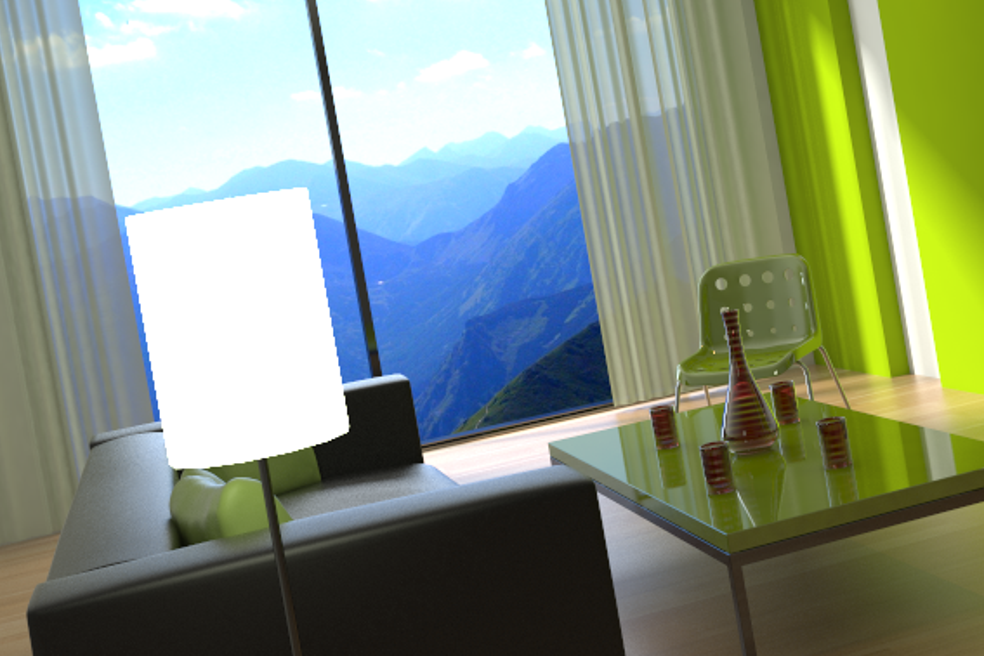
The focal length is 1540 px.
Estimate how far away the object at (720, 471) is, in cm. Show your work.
Endpoints: (712, 440), (722, 494)
Physical span ≈ 13.9 cm
Span in pixels = √((722 − 712)² + (494 − 440)²) = 55 px
Depth = focal length × physical span / span in pixels = 1540 × 13.9 / 55 = 389.2 cm
